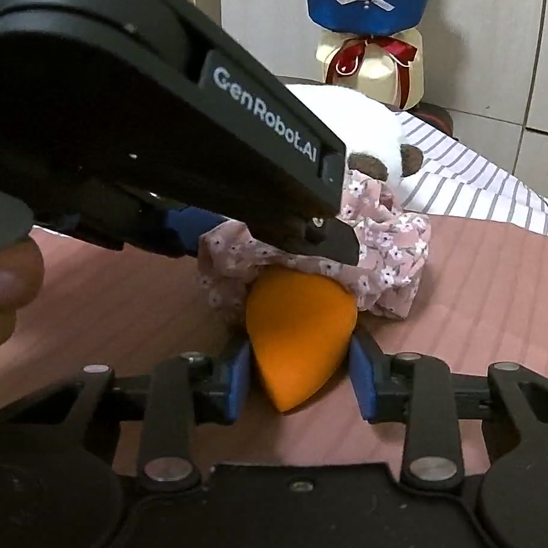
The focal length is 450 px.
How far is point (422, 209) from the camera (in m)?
0.260
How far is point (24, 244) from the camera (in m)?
0.083
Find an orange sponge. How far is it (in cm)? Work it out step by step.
Pixel: (296, 330)
Edge pixels: (271, 400), (313, 274)
Apparent size = √((313 - 271)² + (400 - 274)²) = 133 px
True size ≈ 4.2 cm
Distance from the camera = focal length × true size / apparent size = 450 × 4.2 / 133 = 14.2 cm
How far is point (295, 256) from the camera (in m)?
0.145
